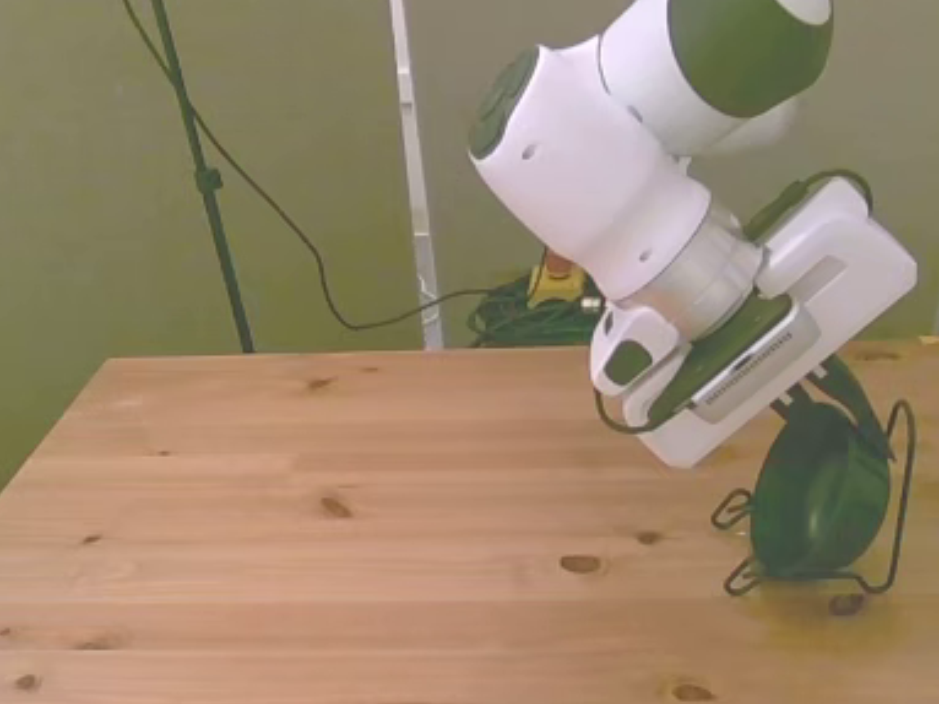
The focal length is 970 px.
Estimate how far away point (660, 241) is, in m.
0.54
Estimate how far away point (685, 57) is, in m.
0.52
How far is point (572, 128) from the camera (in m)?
0.52
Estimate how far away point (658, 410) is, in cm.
62.0
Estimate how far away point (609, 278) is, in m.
0.56
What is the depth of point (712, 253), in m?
0.55
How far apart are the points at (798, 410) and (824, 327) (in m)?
0.06
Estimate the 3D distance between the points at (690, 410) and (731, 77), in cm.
20.5
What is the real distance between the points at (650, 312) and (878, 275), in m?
0.14
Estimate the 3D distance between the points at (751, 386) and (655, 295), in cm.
9.9
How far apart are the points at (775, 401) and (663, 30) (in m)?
0.23
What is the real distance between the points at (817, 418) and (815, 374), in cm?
3.3
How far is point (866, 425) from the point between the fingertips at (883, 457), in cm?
3.8
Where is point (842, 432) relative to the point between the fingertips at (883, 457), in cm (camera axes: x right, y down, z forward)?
-3.4, -1.7, -2.0
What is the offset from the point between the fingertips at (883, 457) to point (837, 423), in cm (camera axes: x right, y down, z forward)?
-3.8, -2.3, -2.2
